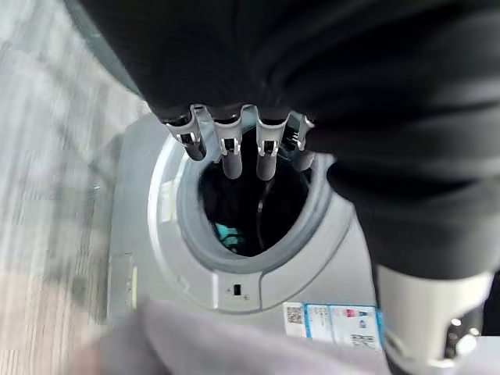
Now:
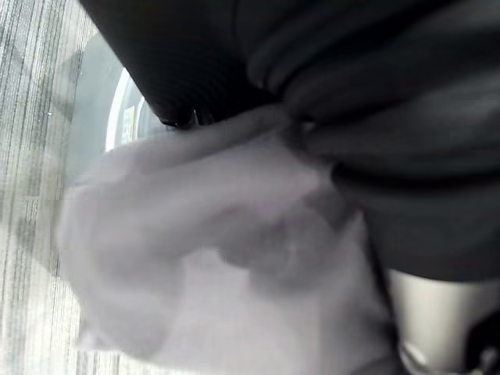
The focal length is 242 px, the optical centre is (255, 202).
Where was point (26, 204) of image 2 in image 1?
[78, 264]
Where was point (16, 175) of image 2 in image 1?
[72, 241]
